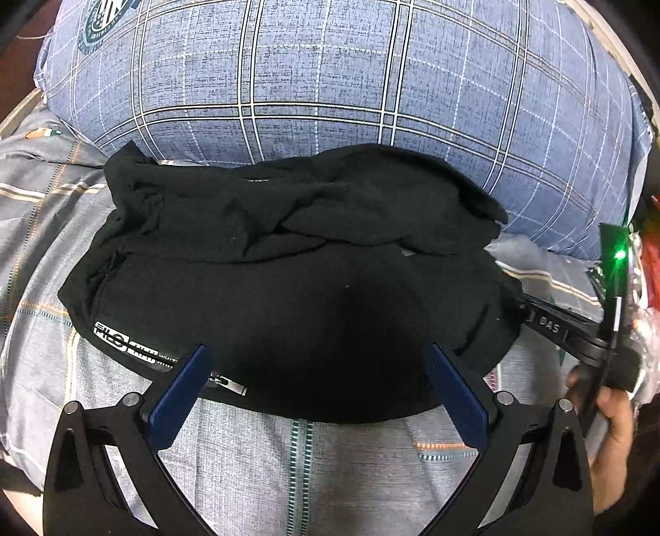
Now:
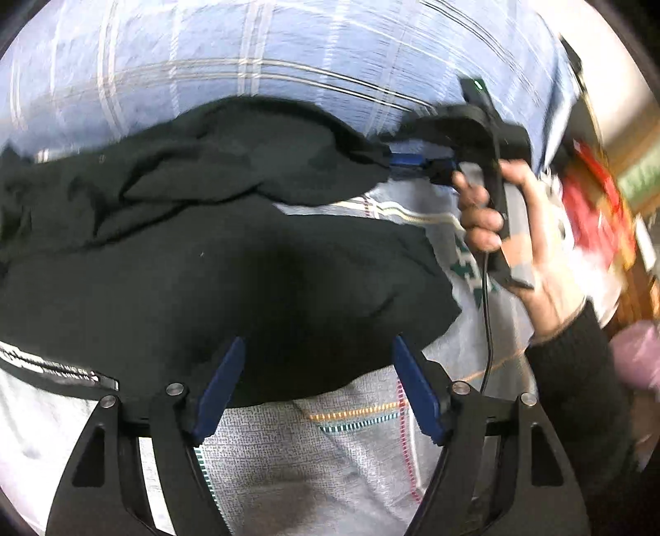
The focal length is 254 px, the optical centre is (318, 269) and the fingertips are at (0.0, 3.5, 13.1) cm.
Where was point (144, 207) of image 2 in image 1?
[293, 237]
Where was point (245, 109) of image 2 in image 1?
[382, 158]
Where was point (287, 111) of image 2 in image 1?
[420, 165]
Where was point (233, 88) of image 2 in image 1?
[372, 136]
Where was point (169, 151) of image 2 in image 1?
[324, 191]
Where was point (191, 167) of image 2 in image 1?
[343, 209]
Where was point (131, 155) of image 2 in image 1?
[288, 189]
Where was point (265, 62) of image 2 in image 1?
[402, 116]
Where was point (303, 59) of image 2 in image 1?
[434, 117]
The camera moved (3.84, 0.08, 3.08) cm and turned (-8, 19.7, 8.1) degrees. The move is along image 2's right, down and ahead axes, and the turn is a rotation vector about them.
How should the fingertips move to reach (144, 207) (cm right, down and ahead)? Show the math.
Match in image 1: (293, 237)
Lens distortion: too large to triangulate
Depth by eye ~ 15.2 cm
Right of the camera ~ -12.9 cm
Down from the camera ~ -4.7 cm
From the fingertips = (right, down, depth) - fingertips = (-12.9, -4.7, 15.2) - (0.0, 3.5, 13.1) = (-12.9, -8.2, 2.1) cm
Between the fingers? no
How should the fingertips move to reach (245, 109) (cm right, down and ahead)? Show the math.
Match in image 1: (382, 158)
Lens distortion: too large to triangulate
Depth by eye ~ 21.8 cm
Right of the camera ~ -7.5 cm
Down from the camera ~ -16.6 cm
From the fingertips = (right, down, depth) - fingertips = (-7.5, -16.6, 21.8) - (0.0, 3.5, 13.1) = (-7.5, -20.1, 8.7) cm
Between the fingers? no
